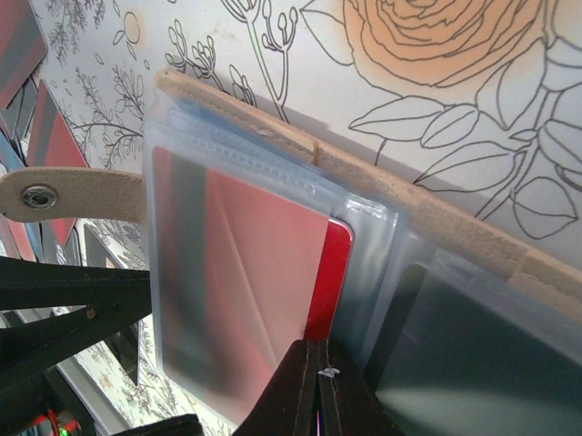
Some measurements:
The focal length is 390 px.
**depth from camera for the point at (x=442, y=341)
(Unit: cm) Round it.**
7

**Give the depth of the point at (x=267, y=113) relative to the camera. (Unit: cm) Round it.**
9

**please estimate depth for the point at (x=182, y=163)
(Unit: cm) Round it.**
10

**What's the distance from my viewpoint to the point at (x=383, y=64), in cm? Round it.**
7

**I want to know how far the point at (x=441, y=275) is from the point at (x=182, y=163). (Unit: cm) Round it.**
6

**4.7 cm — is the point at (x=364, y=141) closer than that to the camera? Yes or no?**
no

